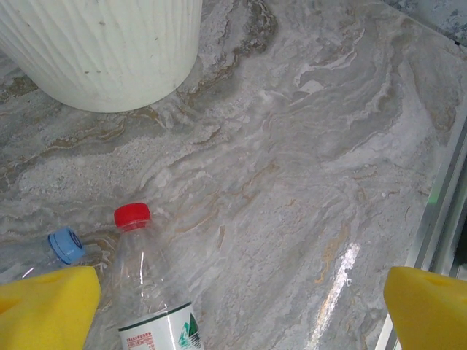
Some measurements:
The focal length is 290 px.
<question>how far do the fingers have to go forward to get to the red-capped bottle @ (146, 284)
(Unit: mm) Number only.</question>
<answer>122</answer>
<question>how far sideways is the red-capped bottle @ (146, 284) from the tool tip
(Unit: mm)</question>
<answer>left by 86</answer>
